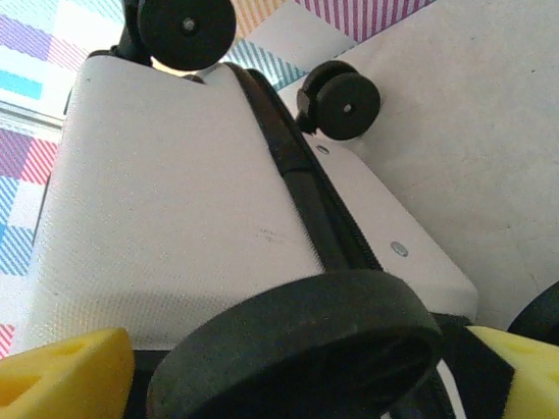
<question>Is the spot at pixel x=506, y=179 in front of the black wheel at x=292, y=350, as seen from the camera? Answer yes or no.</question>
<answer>No</answer>
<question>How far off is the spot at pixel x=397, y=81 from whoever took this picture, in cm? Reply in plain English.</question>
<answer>The camera sees the spot at pixel x=397, y=81 at a depth of 33.2 cm.</answer>
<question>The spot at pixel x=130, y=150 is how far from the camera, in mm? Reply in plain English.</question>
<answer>The spot at pixel x=130, y=150 sits 156 mm from the camera.</answer>
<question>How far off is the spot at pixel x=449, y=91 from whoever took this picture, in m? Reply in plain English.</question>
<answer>In camera coordinates, the spot at pixel x=449, y=91 has a depth of 0.285 m.</answer>
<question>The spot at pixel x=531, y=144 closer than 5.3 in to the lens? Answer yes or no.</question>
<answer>No</answer>
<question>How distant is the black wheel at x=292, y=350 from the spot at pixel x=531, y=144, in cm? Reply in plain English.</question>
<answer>The spot at pixel x=531, y=144 and the black wheel at x=292, y=350 are 22.4 cm apart.</answer>
